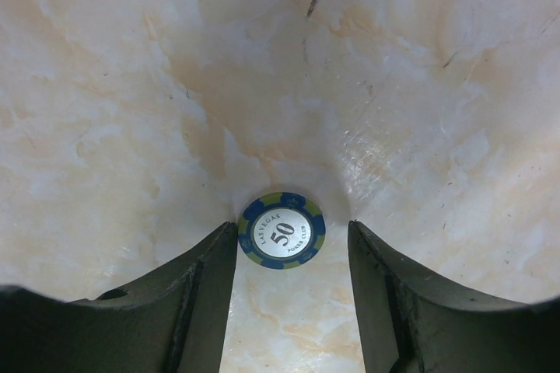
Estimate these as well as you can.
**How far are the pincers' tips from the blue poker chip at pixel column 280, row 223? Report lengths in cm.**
The blue poker chip at pixel column 280, row 223 lies roughly 0.6 cm from the fingertips.

